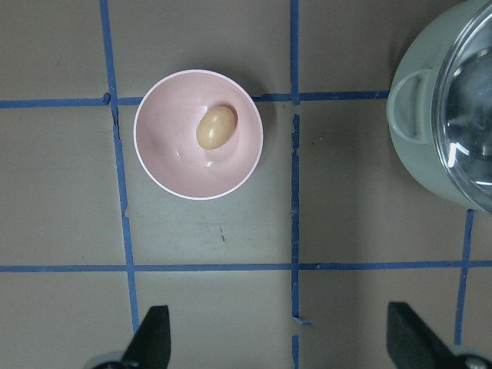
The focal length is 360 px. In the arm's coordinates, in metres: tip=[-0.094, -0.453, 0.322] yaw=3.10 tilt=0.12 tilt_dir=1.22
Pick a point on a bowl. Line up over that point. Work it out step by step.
Bowl: pixel (192, 172)
Where the gripper would land: (265, 175)
Offset right in the image ~ -0.095 m
Offset up in the image ~ 0.009 m
Image right, in the arm's axes = (cos(yaw), sin(yaw)) = (cos(3.10), sin(3.10)) = (-0.999, 0.042)
Image up, in the arm's axes = (-sin(yaw), cos(yaw)) = (-0.042, -0.999)
Move = offset right * image right + offset up * image up = -0.095 * (-0.999, 0.042) + 0.009 * (-0.042, -0.999) = (0.095, -0.013) m
Target = tip + move = (-0.094, -0.453) + (0.095, -0.013) = (0.001, -0.466) m
Length of the move = sqrt(0.095**2 + (-0.013)**2) = 0.096 m
Lined up to begin with (within 0.02 m)? 0.096 >= 0.02, so no
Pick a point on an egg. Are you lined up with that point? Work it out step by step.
Egg: pixel (217, 123)
Where the gripper would land: (265, 175)
Offset right in the image ~ -0.058 m
Offset up in the image ~ 0.073 m
Image right, in the arm's axes = (cos(yaw), sin(yaw)) = (cos(3.10), sin(3.10)) = (-0.999, 0.042)
Image up, in the arm's axes = (-sin(yaw), cos(yaw)) = (-0.042, -0.999)
Move = offset right * image right + offset up * image up = -0.058 * (-0.999, 0.042) + 0.073 * (-0.042, -0.999) = (0.055, -0.075) m
Target = tip + move = (-0.094, -0.453) + (0.055, -0.075) = (-0.039, -0.528) m
Length of the move = sqrt(0.055**2 + (-0.075)**2) = 0.093 m
Lined up (within 0.02 m)? 0.093 >= 0.02, so no
